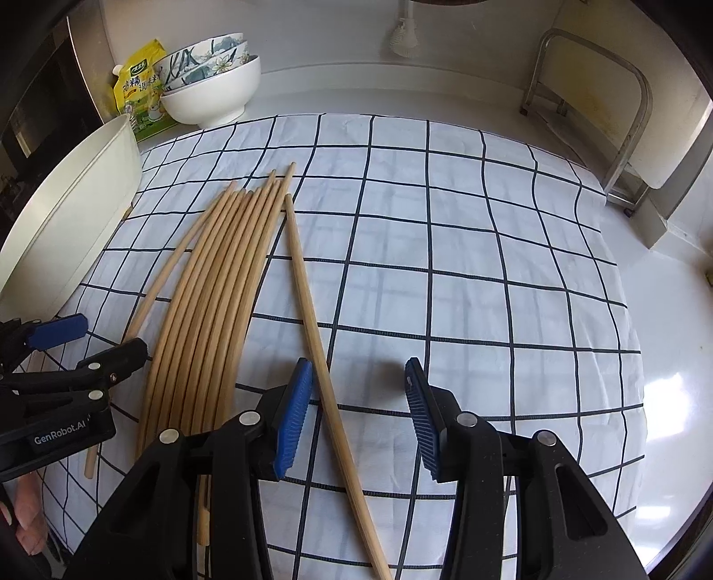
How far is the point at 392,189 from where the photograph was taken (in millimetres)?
185

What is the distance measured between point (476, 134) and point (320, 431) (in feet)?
0.79

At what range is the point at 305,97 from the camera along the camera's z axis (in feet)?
0.96

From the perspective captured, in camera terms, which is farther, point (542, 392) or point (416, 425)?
point (542, 392)

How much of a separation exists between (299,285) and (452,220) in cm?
10.9

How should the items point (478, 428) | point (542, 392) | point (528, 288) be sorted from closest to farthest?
point (478, 428) → point (542, 392) → point (528, 288)

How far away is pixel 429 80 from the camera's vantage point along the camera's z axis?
285 mm

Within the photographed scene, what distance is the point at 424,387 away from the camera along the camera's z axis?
0.10 metres

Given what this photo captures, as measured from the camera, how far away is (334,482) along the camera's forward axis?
0.340 feet

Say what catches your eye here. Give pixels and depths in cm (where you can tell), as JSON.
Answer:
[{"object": "white worktop", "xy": [660, 357]}, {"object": "metal-framed rack", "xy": [633, 134]}, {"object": "pale wall", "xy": [312, 45]}, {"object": "dark grid", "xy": [446, 268], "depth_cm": 15.3}, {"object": "dark appliance", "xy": [36, 121]}]

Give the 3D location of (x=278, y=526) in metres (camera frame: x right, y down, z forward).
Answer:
(-0.037, 0.103, 0.092)

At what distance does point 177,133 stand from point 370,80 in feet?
0.97

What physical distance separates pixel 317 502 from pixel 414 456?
49mm

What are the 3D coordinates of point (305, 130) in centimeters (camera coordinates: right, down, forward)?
(-4.7, -15.4, 20.6)

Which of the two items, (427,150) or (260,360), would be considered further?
(427,150)

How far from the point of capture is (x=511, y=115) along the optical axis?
0.28m

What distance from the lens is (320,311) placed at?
142mm

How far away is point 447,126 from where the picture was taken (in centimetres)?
18.7
